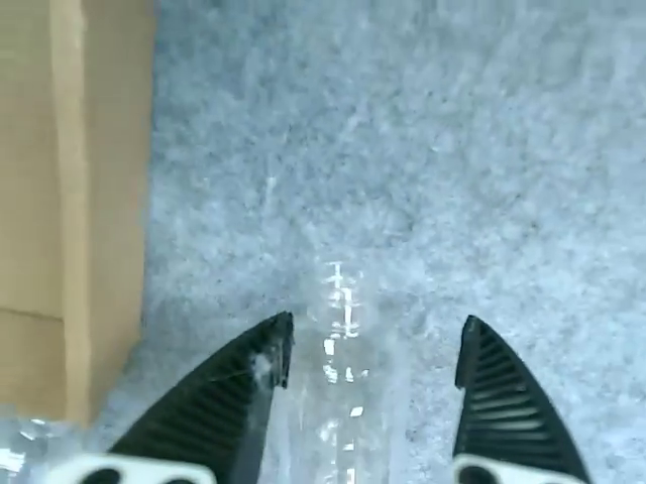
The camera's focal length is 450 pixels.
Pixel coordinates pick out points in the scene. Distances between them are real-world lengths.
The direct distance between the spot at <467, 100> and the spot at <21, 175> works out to 0.128m.
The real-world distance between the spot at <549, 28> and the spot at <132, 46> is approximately 0.100m.
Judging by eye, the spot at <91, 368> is 0.114m from the camera.
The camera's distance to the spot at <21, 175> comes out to 0.132m.
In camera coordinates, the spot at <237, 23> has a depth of 0.115m.
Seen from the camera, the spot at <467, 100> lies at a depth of 0.121m.
